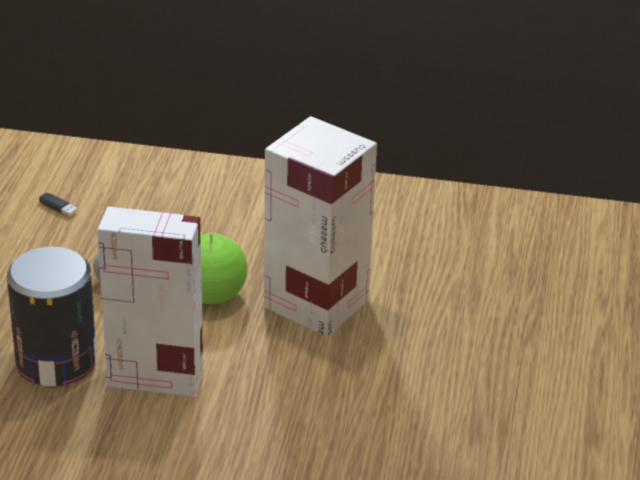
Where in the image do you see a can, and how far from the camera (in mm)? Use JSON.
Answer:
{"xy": [52, 316], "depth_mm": 1551}

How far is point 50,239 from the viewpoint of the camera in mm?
1787

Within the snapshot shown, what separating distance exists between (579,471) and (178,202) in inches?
21.37

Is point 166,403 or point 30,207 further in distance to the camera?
point 30,207

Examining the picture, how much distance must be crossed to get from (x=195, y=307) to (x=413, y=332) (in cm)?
24.1

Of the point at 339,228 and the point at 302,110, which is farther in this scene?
the point at 302,110

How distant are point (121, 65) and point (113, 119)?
0.081m

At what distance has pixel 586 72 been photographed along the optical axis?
6.738 ft

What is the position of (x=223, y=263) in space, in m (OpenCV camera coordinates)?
(-0.091, 0.022, 1.669)

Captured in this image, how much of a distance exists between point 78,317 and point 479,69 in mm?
703

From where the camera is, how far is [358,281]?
1.683 metres

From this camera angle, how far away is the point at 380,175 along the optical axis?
6.216 ft

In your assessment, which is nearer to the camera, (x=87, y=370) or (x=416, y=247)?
(x=87, y=370)

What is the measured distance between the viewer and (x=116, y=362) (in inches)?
62.47

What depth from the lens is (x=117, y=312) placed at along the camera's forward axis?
61.12 inches

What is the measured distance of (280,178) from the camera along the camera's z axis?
63.15 inches

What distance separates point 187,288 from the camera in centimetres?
152.5

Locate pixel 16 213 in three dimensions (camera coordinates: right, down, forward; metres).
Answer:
(-0.313, -0.027, 1.822)
